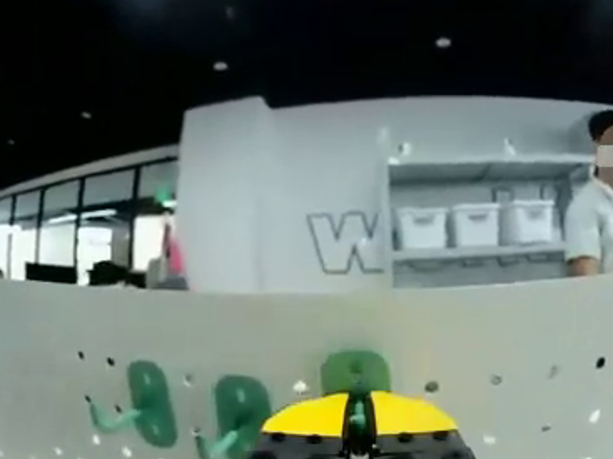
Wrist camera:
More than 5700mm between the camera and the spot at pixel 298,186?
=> No.
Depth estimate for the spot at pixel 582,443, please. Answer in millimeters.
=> 100mm.
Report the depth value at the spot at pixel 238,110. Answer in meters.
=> 2.912m.
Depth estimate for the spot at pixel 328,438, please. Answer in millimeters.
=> 79mm.
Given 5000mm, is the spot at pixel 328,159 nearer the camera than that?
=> Yes.
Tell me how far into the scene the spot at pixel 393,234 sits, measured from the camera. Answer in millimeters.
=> 2007mm.
